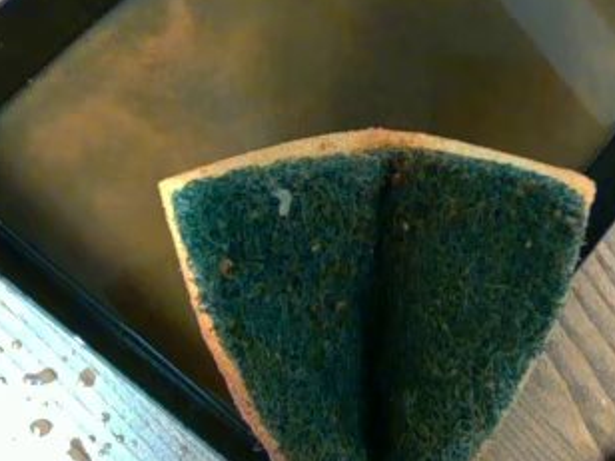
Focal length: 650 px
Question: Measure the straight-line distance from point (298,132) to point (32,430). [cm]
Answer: 13.8 cm.

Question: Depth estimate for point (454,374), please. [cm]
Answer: 7.3 cm.

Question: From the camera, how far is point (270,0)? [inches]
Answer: 9.8 in.

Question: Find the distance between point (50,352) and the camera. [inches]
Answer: 8.9 in.

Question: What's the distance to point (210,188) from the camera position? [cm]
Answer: 7.4 cm.

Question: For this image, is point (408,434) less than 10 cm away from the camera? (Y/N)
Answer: Y.

